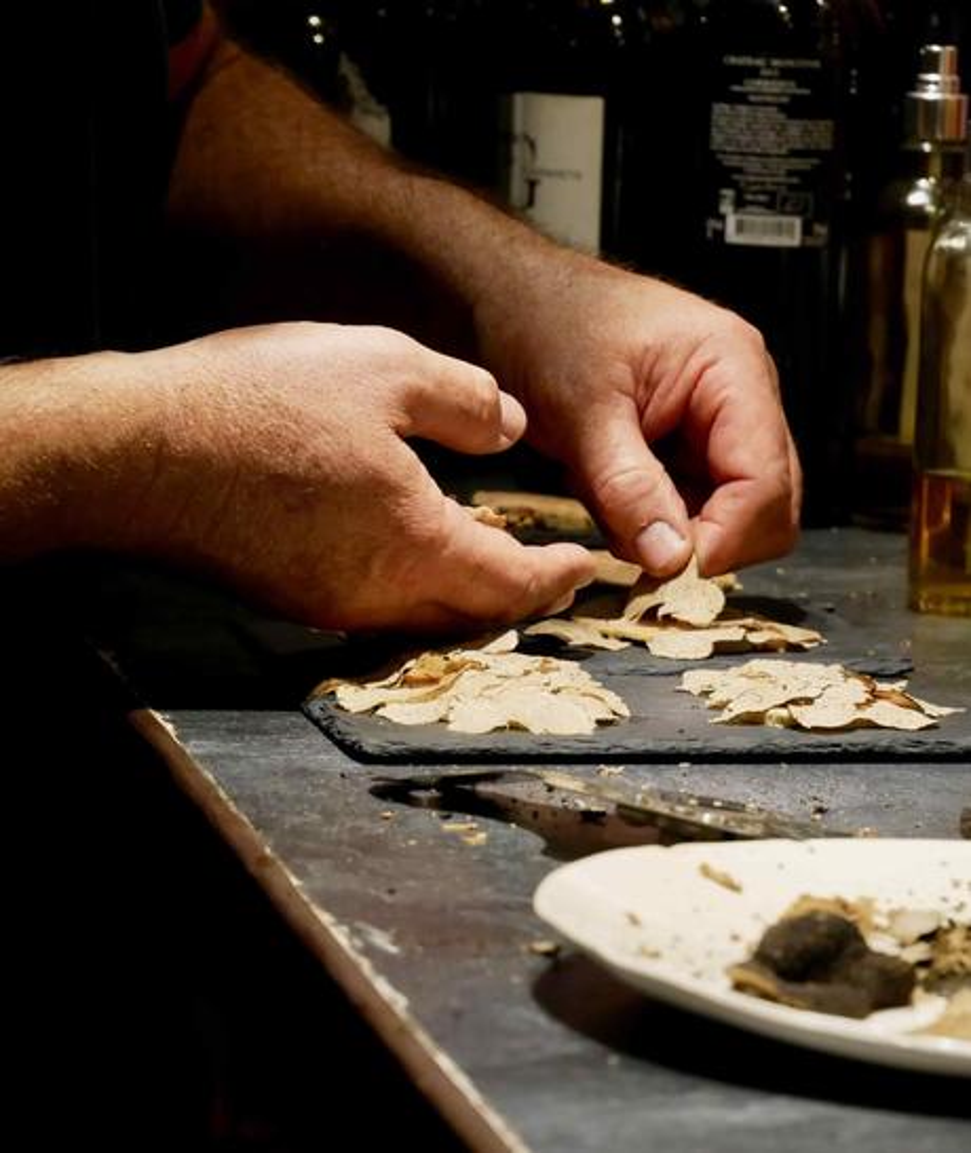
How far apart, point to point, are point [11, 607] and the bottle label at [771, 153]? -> 1.4 feet.
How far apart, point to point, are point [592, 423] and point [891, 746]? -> 1.0 feet.
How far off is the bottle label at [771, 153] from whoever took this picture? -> 5.9 feet.
